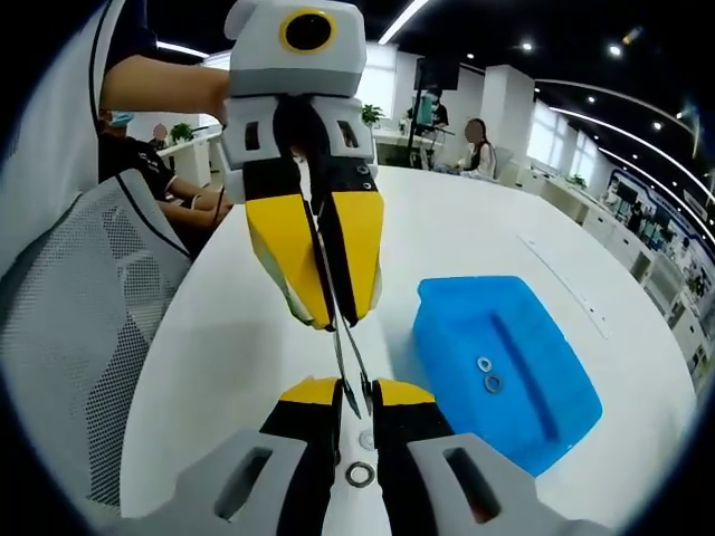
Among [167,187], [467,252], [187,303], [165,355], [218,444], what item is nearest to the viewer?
[218,444]

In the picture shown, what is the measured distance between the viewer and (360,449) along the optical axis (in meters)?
0.12

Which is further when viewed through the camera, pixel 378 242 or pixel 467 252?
pixel 467 252

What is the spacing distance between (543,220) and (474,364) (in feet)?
2.14

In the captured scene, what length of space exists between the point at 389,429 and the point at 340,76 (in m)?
0.17

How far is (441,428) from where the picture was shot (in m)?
0.06

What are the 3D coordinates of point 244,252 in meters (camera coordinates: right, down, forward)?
(-0.151, -0.027, 0.282)

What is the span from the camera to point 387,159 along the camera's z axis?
223.9 centimetres

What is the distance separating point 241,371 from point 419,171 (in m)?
0.80

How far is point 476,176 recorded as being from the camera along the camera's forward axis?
5.932 feet

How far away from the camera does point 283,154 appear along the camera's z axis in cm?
8.7

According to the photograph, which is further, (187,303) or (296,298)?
(187,303)

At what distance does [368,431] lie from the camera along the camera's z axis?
5.29 inches

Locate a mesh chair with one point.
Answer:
(78,334)

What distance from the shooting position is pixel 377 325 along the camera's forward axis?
21.2cm

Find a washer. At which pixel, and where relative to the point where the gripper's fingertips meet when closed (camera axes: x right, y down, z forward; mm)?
(360, 474), offset (-4, 65, -16)

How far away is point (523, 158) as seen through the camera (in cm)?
325.0

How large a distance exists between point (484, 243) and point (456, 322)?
213mm

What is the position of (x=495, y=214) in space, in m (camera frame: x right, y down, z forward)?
(0.331, -0.143, 0.498)
